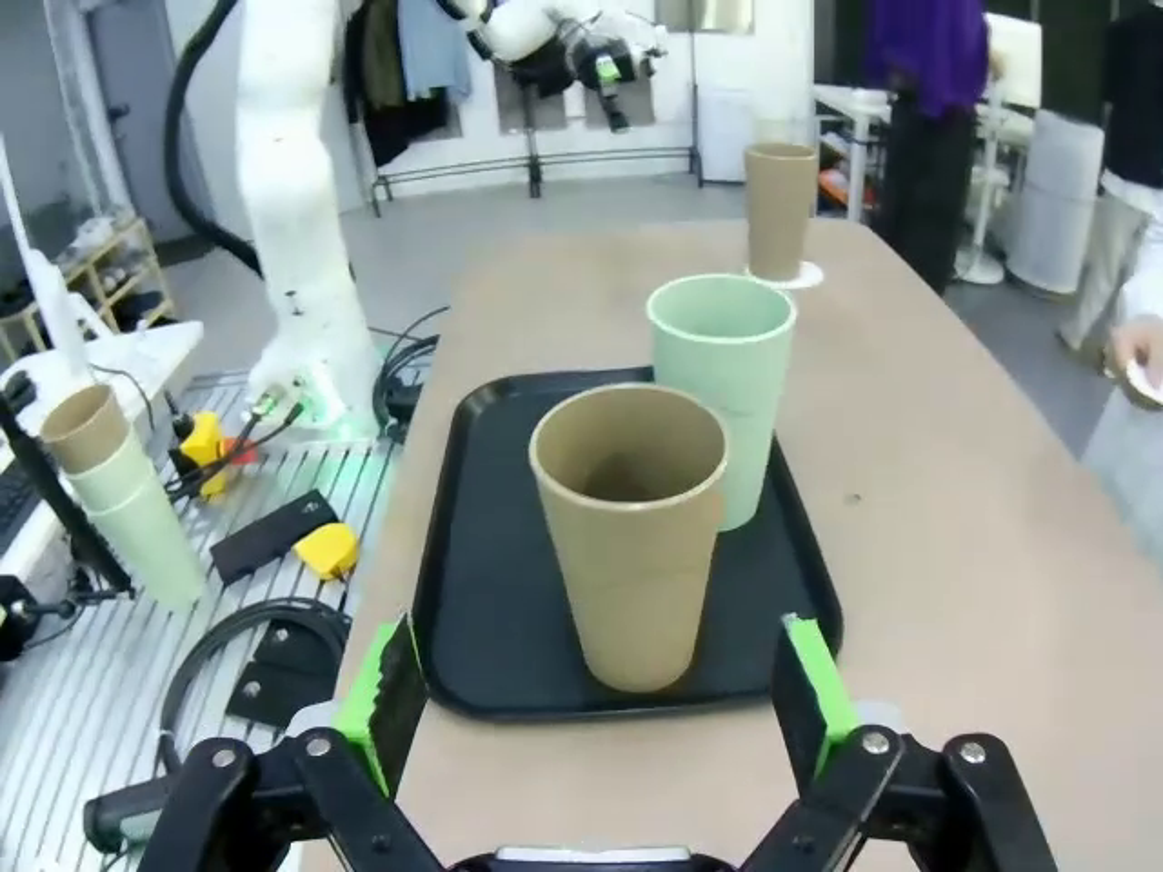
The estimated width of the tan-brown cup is 3 inches.
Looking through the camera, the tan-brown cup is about 10 inches away.
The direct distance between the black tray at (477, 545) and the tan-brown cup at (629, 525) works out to 9 inches.
